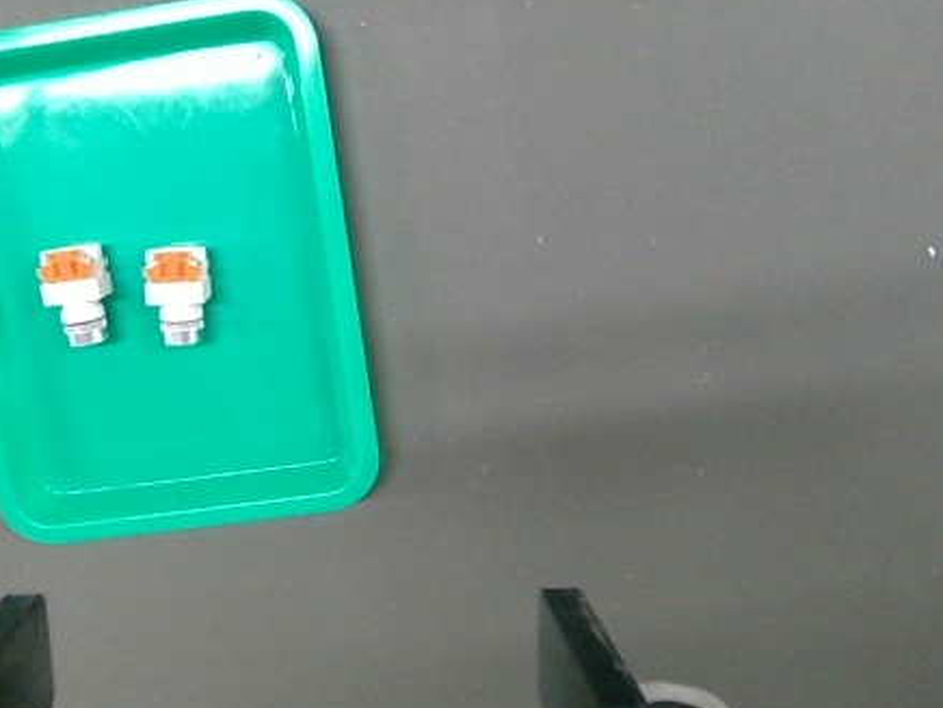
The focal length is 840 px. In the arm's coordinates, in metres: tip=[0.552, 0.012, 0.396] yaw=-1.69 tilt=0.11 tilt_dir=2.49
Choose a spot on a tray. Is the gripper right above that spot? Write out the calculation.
Tray: at (167, 124)
Where the gripper would land: (367, 315)
Error right in the image ≈ -0.125 m
Error up in the image ≈ 0.126 m
Image right, in the arm's axes = (cos(yaw), sin(yaw)) = (cos(-1.69), sin(-1.69)) = (-0.119, -0.993)
Image up, in the arm's axes = (-sin(yaw), cos(yaw)) = (0.993, -0.119)
Move = error right × image right + error up × image up = -0.125 × (-0.119, -0.993) + 0.126 × (0.993, -0.119) = (0.140, 0.109) m
Target = tip + move = (0.552, 0.012) + (0.140, 0.109) = (0.692, 0.121) m
Distance to move = √(0.140² + 0.109²) = 0.177 m
Lined up (within 0.02 m)? 0.177 ≥ 0.02, so no
